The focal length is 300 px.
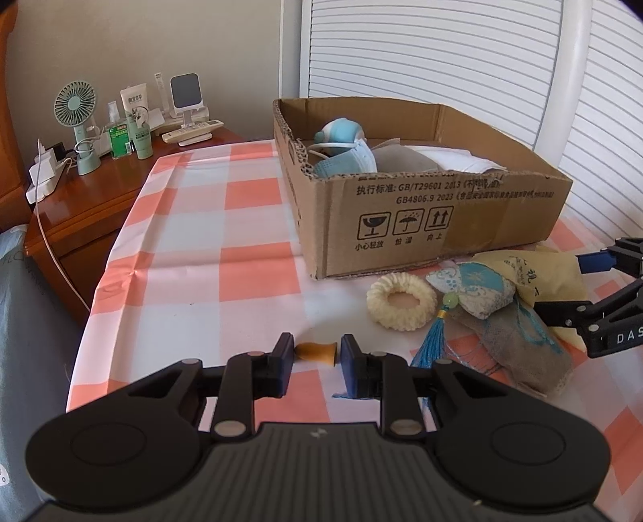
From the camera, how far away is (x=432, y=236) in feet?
0.64

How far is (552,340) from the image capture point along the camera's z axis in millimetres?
147

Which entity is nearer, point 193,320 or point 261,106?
point 193,320

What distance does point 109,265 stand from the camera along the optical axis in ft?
0.68

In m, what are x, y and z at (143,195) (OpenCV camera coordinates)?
(-0.199, -0.083, 0.292)

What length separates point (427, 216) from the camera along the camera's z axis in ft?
0.60

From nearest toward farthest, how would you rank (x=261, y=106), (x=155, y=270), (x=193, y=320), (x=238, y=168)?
(x=193, y=320) < (x=155, y=270) < (x=238, y=168) < (x=261, y=106)

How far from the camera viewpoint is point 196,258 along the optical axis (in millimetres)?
213

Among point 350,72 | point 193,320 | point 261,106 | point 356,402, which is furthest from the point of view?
point 261,106

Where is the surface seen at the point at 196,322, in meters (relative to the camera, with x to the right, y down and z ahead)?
(-0.076, 0.034, 0.174)

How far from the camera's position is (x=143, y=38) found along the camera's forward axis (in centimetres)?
50.1

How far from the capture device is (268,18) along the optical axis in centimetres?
65.7

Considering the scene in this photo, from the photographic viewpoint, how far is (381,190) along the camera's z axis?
0.524 feet

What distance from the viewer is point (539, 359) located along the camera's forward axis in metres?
0.14

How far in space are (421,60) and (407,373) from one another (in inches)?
25.82

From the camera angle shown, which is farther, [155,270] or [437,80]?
[437,80]

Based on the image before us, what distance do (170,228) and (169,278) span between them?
65 mm

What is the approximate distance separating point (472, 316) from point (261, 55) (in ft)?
3.03

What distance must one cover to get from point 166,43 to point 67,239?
0.58 m

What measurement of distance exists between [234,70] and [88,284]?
703mm

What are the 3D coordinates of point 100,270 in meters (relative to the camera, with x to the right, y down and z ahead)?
(-0.388, 0.004, 0.432)

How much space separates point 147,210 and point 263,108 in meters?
0.76

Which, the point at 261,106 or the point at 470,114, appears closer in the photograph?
the point at 470,114
